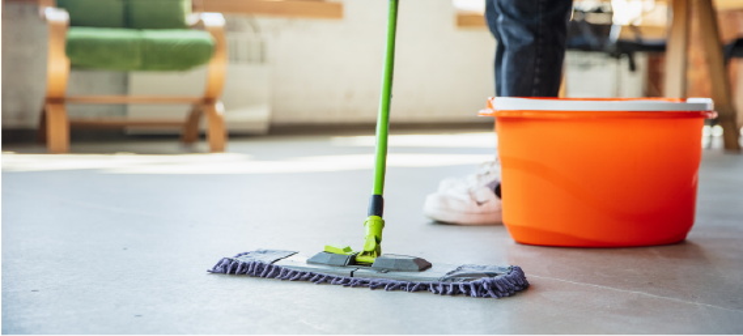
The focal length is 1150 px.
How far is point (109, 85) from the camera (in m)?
4.531
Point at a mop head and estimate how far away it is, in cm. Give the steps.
Position in the image: (368, 279)
Opposite edges: (208, 271), (527, 286)
Size in the image = √((527 - 208)² + (286 - 271)²) = 319 px
True size ≈ 48.7 cm
Depth = focal length · true size / size in the image = 1150 · 48.7 / 319 = 175.6 cm
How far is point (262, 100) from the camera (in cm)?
454.8
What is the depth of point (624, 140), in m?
1.976
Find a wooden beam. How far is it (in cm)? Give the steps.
Position in the image: (132, 100)
Opposite edges: (64, 100), (203, 100)
Size in the image = 203 - 64 = 139 px
True size ≈ 45.6 cm
Depth = focal length · true size / size in the image = 1150 · 45.6 / 139 = 377.3 cm
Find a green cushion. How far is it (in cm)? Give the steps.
Position in the image: (138, 49)
Opposite edges: (67, 47), (212, 50)
Size in the image = √((212 - 67)² + (50 - 47)²) = 145 px
True size ≈ 45.7 cm
Depth = focal length · true size / size in the image = 1150 · 45.7 / 145 = 362.4 cm
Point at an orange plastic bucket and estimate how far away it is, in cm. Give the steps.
Position in the image: (598, 169)
Opposite edges: (504, 169), (697, 169)
Size in the image = 697 - 504 = 193 px
True size ≈ 33.7 cm
Depth = focal length · true size / size in the image = 1150 · 33.7 / 193 = 200.8 cm
